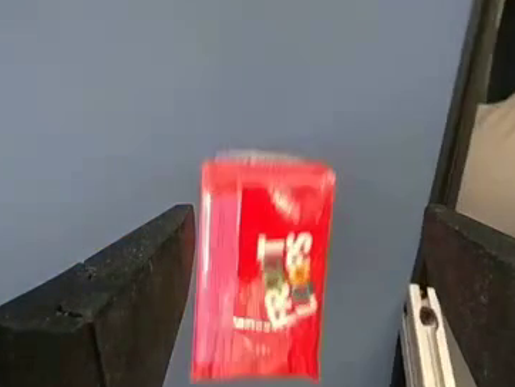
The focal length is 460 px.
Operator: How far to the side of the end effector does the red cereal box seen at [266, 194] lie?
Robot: Left by 1.1 cm
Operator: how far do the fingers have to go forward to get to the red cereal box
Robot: 4.5 cm
